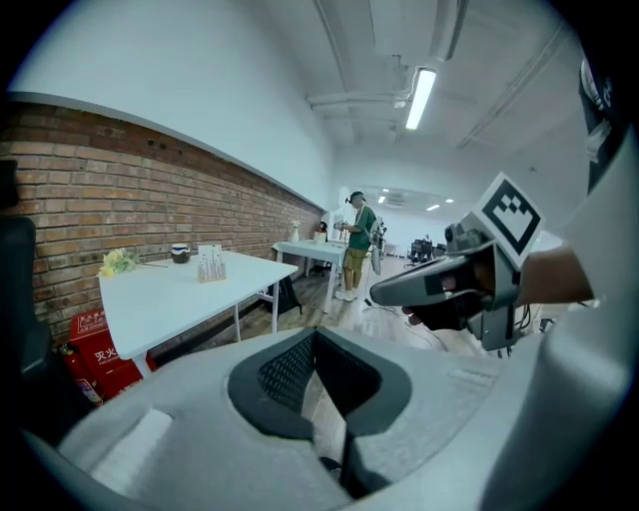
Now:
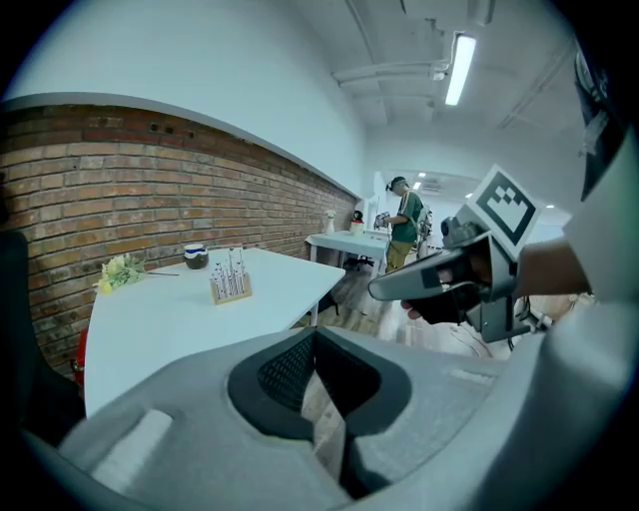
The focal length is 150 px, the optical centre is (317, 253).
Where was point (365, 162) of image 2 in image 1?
[332, 177]
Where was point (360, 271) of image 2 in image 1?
[325, 277]
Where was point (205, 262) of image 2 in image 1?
[188, 259]
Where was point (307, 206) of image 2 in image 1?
[274, 216]
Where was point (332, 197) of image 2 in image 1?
[299, 209]
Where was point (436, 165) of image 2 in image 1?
[399, 181]
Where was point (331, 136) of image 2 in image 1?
[300, 155]
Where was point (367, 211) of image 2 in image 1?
[333, 222]
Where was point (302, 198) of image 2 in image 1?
[269, 209]
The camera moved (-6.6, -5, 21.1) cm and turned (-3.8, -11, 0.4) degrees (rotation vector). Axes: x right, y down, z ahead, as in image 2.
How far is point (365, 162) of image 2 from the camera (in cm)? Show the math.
Match in image 1: (332, 177)
Lens distortion: too large to triangulate
Depth by eye ≈ 283.3 cm
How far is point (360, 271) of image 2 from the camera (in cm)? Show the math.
Match in image 1: (325, 277)
Lens distortion: small
With the camera's turn undone = (325, 277) rotated by (3.8, 11, -0.4) degrees = (354, 267)
Parallax in x = 354 − 360 = -6 px, too small to triangulate
Depth by eye ≈ 280.6 cm
